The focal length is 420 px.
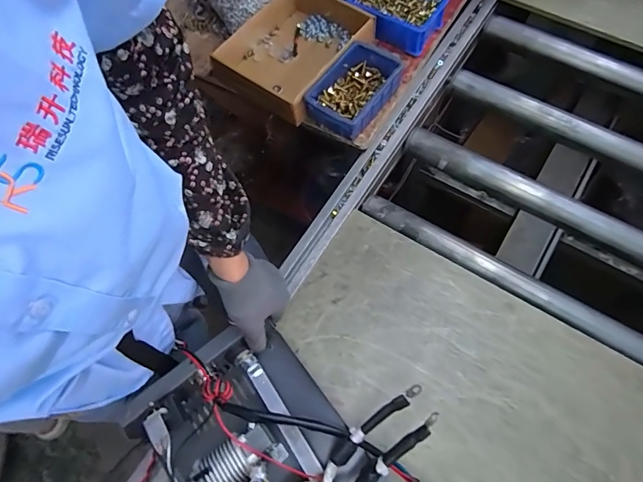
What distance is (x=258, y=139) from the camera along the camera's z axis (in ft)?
3.901

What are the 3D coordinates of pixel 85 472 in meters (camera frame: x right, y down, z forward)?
(-0.662, 0.653, 1.202)

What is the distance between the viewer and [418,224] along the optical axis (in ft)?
2.086

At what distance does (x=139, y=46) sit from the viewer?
322mm

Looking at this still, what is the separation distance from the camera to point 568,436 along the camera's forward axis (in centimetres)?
49.8

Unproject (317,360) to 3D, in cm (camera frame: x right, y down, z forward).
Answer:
(-0.5, 15.8, 55.7)

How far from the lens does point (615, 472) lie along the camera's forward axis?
480mm

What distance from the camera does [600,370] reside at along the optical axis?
52.3 cm

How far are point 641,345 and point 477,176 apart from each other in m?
0.322

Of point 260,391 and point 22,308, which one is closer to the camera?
point 22,308

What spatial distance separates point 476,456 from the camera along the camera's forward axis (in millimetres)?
504

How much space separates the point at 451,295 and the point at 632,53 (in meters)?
0.562

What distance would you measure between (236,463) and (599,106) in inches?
37.14

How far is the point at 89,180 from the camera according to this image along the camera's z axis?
0.211 metres

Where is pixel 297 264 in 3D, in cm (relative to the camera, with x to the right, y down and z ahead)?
(-3.5, 3.5, 61.5)

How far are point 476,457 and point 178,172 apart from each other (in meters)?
0.469

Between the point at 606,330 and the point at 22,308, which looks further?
the point at 606,330

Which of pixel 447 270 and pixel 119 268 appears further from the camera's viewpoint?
pixel 447 270

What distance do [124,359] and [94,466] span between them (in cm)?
104.1

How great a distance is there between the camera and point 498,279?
59.9cm

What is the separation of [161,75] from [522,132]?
107.6 cm

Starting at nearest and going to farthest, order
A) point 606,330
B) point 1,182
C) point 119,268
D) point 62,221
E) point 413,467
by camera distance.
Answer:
point 1,182, point 62,221, point 119,268, point 413,467, point 606,330

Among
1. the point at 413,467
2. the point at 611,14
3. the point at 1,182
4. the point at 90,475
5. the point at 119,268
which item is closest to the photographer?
the point at 1,182
